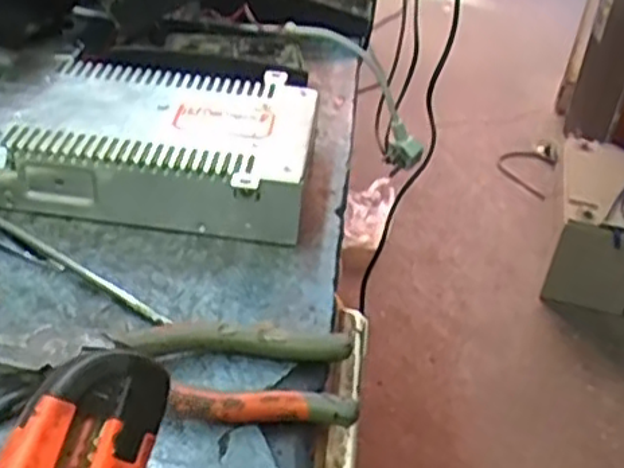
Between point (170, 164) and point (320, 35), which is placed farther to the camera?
point (320, 35)

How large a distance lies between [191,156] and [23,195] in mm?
111

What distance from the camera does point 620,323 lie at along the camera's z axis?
169.8 centimetres

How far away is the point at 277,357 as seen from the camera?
418mm

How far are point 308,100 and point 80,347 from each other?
24.3cm

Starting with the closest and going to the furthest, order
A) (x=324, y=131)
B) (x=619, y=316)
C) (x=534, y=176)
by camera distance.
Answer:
(x=324, y=131) < (x=619, y=316) < (x=534, y=176)

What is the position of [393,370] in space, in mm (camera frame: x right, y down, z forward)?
(150, 253, 1485)

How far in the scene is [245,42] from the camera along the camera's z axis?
683mm

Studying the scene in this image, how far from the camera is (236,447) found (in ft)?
1.239

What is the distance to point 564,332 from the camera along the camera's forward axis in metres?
1.678

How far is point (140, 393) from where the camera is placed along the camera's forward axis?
0.231 m

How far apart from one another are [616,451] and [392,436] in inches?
15.57

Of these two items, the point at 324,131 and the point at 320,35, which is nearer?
the point at 324,131

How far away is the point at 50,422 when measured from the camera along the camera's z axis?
8.37 inches

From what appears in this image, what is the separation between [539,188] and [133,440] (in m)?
2.025

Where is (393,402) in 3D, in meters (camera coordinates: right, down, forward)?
(0.144, 0.299, 1.421)

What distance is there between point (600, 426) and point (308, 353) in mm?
1169

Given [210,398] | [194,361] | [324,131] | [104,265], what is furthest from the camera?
[324,131]

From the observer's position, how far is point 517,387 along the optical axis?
150.1cm

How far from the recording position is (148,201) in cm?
48.7

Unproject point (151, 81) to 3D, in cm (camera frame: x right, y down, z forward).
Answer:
(-11.1, -10.6, 55.0)

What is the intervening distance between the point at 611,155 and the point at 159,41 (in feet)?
4.774

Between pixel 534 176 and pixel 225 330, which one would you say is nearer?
pixel 225 330
